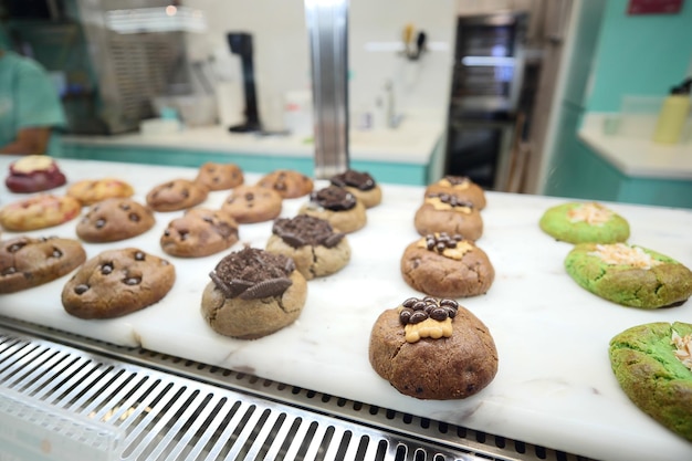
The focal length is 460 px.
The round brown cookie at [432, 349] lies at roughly twelve inches from the camera.
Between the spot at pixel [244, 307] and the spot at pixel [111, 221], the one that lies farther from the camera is the spot at pixel [111, 221].
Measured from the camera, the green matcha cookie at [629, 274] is fourteen inches away.
